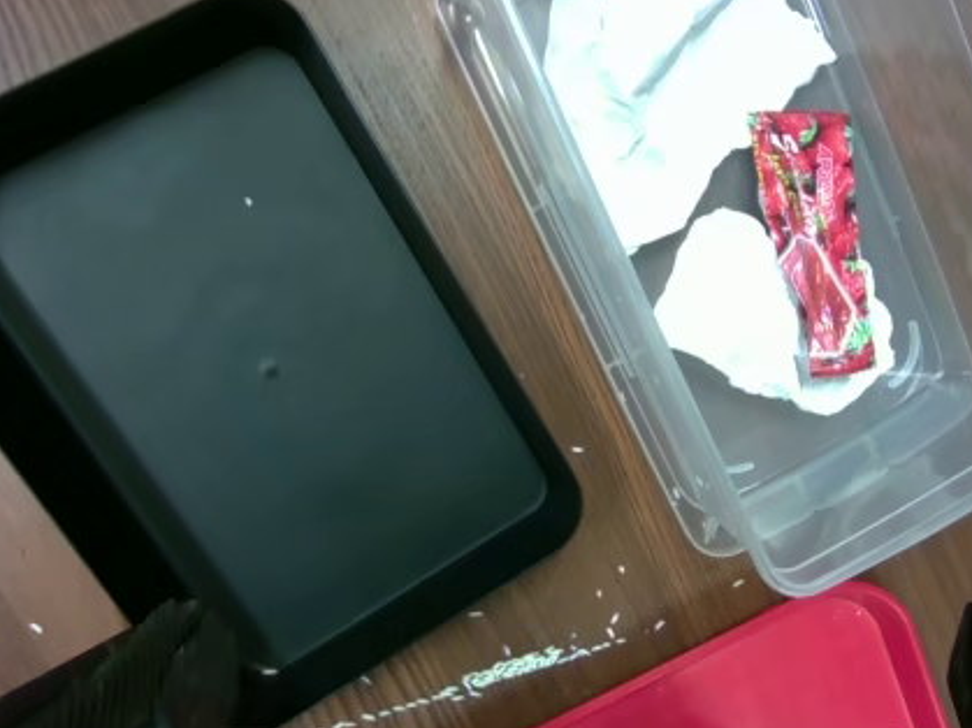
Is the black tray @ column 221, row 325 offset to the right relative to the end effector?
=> No.
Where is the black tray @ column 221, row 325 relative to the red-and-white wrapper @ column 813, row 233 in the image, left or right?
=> Left.
